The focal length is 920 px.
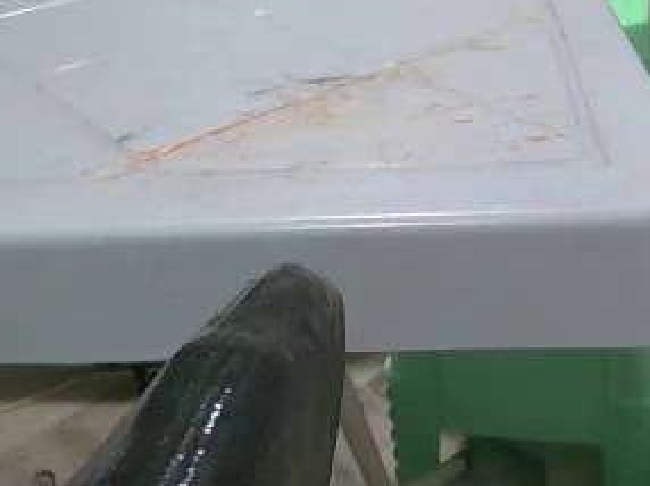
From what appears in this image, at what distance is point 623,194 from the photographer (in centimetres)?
24.7

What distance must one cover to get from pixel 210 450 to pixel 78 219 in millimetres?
209

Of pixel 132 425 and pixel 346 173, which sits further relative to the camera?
pixel 346 173

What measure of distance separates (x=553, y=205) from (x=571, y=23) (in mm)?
181

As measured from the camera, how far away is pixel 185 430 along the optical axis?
6.9cm

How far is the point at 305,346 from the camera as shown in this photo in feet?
0.275

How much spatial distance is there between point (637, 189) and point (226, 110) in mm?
150

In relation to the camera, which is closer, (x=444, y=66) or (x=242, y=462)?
(x=242, y=462)

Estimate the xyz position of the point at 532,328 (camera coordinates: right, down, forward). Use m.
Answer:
(0.059, 0.024, 0.259)

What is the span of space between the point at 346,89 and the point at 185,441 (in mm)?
284

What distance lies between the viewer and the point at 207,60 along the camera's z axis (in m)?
0.388

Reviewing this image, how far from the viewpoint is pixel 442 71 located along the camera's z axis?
0.353 meters

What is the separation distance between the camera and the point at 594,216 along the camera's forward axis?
24.5cm

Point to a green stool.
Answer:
[532, 396]

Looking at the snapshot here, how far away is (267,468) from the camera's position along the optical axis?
70mm

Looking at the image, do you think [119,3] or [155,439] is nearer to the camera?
[155,439]

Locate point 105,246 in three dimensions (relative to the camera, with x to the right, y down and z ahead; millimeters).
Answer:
(-59, 1, 265)

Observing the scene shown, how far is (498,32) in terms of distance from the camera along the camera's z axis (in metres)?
0.392
